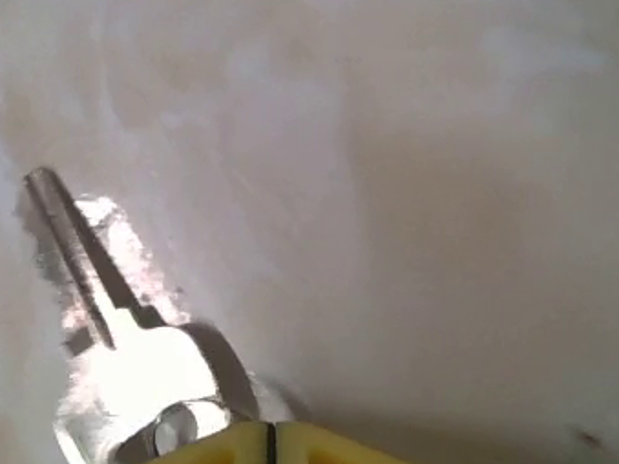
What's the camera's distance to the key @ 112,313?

10.6 cm

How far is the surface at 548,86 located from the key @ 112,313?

6.8 cm

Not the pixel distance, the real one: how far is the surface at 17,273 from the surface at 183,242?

2.8 cm

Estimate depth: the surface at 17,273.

10.9 cm

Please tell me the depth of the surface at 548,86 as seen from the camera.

9.2 cm

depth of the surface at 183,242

10.3 cm

